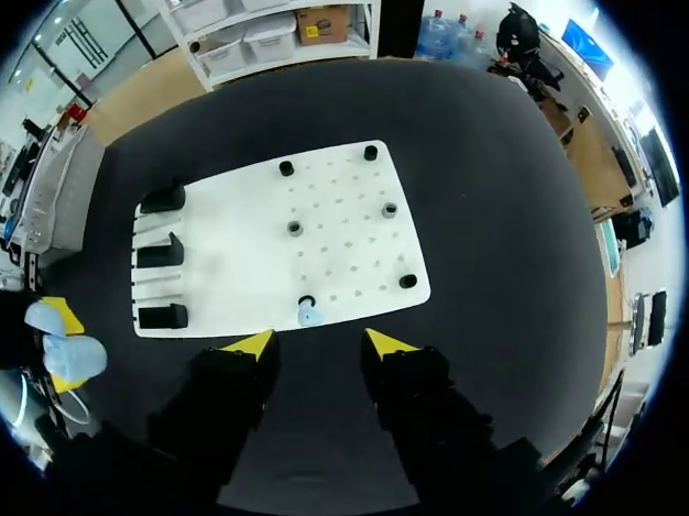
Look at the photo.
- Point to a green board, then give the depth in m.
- Not in frame
